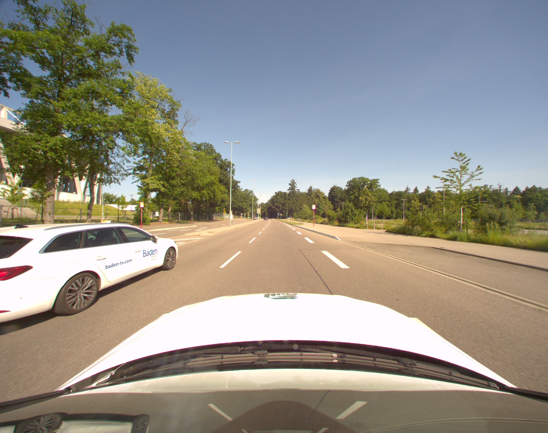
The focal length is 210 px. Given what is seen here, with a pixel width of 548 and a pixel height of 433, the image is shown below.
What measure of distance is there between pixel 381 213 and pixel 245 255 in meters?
60.1

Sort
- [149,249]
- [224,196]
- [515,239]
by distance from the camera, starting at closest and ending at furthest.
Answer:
[149,249], [515,239], [224,196]

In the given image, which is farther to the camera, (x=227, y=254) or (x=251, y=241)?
(x=251, y=241)

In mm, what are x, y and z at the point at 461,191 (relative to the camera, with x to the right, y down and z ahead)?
(12711, -1645, 14199)

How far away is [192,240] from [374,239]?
12.0 meters

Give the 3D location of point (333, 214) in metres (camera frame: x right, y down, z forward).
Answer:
(10.86, -0.17, 40.32)

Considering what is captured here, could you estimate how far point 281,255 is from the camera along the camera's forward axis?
323 inches

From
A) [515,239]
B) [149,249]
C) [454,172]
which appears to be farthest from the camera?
[454,172]

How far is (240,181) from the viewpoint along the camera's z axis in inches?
2368

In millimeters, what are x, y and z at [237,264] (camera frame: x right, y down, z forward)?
(-1314, 1584, 6715)

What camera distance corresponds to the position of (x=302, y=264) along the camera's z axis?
21.4ft

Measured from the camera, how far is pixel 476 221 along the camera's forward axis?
13.6m

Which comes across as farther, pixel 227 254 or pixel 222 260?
pixel 227 254

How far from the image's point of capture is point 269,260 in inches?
281

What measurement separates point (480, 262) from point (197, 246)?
38.9ft

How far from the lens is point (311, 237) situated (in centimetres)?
1542

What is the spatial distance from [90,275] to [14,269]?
102cm

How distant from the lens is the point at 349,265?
642 centimetres

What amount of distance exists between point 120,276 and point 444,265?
878cm

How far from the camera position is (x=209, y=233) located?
694 inches

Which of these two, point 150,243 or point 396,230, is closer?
point 150,243

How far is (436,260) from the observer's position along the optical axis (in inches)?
284

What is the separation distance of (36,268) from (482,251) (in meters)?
13.3
